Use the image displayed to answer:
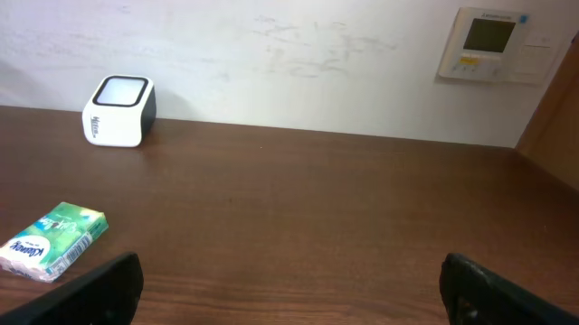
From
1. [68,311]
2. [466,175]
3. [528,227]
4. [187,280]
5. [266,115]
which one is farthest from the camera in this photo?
[266,115]

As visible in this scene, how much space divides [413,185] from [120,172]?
0.457 meters

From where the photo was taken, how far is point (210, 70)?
0.583 m

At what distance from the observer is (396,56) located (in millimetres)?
590

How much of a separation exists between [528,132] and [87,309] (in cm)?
88.1

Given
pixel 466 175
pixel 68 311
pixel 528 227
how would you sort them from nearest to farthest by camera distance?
1. pixel 68 311
2. pixel 528 227
3. pixel 466 175

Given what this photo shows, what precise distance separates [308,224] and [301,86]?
334mm

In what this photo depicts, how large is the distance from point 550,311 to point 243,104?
59.7cm

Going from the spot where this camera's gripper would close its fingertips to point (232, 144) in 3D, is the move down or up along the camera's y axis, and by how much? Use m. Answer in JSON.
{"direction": "up", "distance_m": 0.065}

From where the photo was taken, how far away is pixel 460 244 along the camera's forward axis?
369 mm

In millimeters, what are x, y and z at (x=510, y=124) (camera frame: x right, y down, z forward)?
(523, -87, 679)

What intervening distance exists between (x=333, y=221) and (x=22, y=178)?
1.382 ft

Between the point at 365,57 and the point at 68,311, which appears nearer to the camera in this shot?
the point at 68,311

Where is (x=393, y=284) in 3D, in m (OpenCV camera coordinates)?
(0.111, 0.128, 0.302)

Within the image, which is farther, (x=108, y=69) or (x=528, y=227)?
(x=108, y=69)

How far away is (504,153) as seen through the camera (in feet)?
2.158

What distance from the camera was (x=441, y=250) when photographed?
355 mm

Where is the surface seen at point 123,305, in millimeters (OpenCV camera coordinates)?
(-48, 42, 85)

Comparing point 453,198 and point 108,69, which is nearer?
point 453,198

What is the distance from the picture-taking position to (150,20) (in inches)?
21.01

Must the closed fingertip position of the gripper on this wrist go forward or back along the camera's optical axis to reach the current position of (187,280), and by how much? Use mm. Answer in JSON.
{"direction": "forward", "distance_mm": 186}

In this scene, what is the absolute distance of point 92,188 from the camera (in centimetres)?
39.0

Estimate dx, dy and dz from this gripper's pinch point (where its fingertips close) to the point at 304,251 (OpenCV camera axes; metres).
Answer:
(0.020, 0.067, 0.236)

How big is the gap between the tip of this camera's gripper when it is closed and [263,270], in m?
0.221

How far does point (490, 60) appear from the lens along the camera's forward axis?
606 mm

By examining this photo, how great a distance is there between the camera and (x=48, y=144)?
47.5 cm

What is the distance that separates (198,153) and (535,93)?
730 millimetres
